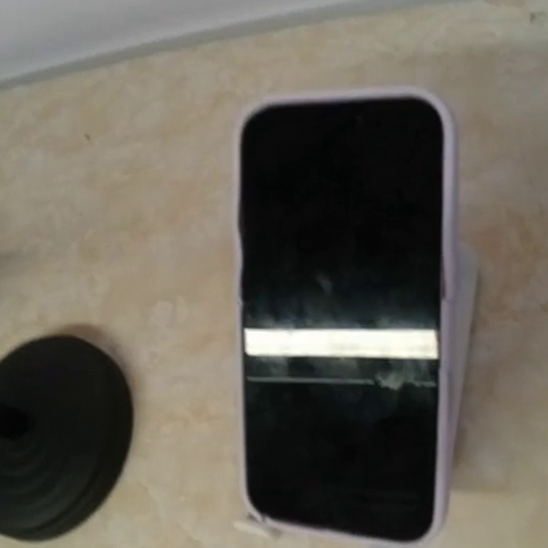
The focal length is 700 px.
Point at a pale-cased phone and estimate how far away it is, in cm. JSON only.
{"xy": [342, 311], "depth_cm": 22.6}
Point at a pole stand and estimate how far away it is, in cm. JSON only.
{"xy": [46, 435], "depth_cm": 34.1}
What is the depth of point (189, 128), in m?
0.430
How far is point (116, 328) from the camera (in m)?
0.381
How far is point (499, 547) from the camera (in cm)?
26.0
